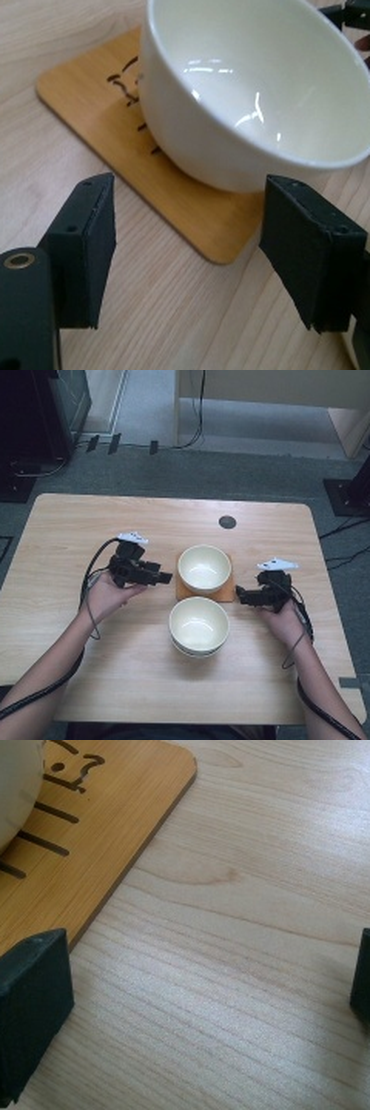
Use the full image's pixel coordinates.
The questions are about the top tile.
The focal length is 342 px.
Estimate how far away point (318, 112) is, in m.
0.185
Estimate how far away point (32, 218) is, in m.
0.148
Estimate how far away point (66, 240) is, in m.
0.072
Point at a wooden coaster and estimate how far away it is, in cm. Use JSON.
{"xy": [96, 88], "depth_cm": 19.1}
